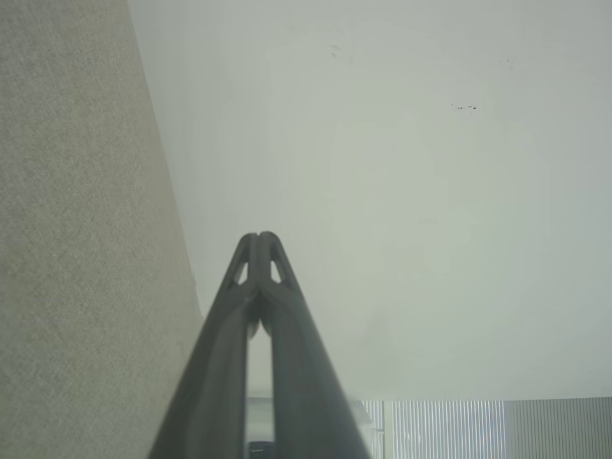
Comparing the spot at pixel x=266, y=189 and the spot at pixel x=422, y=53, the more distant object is the spot at pixel x=266, y=189.
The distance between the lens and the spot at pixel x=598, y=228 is 69 centimetres.
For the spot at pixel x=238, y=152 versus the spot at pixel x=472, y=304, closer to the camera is the spot at pixel x=238, y=152.
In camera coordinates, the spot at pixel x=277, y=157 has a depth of 62 centimetres.
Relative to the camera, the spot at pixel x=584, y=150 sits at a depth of 60 centimetres.
